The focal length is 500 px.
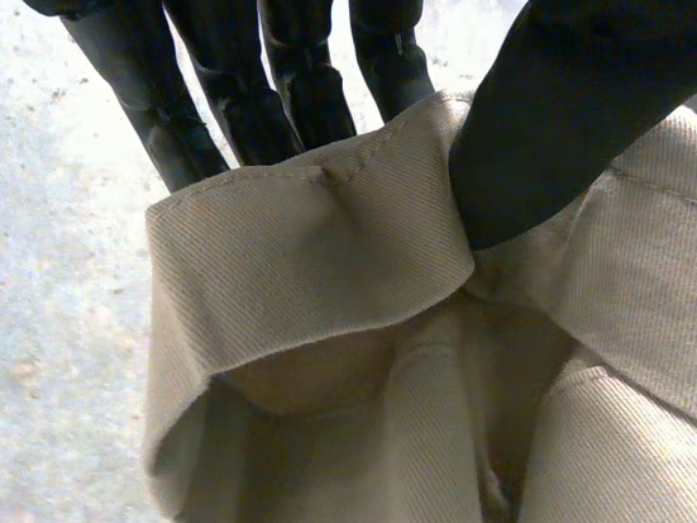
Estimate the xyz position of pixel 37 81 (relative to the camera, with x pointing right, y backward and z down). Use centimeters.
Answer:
(-42.0, -68.3, -24.3)

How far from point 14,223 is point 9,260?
0.048m

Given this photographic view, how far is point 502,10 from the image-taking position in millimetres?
1045

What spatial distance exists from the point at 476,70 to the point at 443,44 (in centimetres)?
8.5

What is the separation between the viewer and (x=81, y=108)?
2.295 ft

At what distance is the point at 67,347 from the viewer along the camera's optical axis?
0.652m

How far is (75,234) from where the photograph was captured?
2.215 ft

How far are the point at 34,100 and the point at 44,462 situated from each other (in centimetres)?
47.1

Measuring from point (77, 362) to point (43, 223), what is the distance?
0.617 feet

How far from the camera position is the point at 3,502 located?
604 mm

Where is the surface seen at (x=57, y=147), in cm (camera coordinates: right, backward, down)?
(-39.2, -68.1, -15.4)

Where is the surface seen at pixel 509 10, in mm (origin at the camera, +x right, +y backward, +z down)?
(347, -1052, -541)

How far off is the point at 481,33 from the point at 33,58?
2.623 feet

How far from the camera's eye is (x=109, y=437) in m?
0.655

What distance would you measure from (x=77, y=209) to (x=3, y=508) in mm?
375

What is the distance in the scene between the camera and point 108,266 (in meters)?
0.685

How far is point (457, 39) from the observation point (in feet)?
3.237

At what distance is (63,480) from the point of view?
2.064ft
